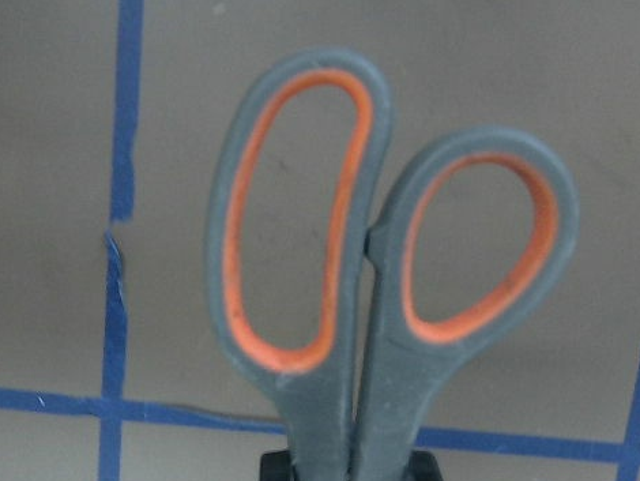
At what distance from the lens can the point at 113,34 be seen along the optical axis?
10.12 inches

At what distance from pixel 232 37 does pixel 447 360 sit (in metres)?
0.174

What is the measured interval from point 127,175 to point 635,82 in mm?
215

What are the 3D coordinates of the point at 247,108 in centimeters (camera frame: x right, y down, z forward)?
(-2.9, -5.2, 25.2)

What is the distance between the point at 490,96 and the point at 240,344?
176mm

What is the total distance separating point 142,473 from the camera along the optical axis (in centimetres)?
28.5

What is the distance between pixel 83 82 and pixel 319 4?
0.333 feet

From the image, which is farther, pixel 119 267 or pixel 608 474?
pixel 608 474

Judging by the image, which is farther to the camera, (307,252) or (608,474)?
(608,474)

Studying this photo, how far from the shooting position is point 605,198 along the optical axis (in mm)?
275

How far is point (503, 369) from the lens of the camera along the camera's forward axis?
285 millimetres

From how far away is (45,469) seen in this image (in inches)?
11.12

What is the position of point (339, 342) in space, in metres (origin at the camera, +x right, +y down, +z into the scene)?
(0.004, 0.022, 0.136)

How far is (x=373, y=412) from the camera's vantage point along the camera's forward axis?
0.140 metres

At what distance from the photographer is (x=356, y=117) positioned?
26.6cm

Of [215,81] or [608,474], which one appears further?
[608,474]

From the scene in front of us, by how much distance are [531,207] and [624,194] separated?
0.040 metres

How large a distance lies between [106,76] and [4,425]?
6.38 inches

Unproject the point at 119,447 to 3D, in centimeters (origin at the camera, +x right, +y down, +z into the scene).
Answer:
(-9.2, 9.4, 28.2)

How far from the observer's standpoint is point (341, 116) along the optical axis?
266 millimetres

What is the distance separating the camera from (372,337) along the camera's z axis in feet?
0.458
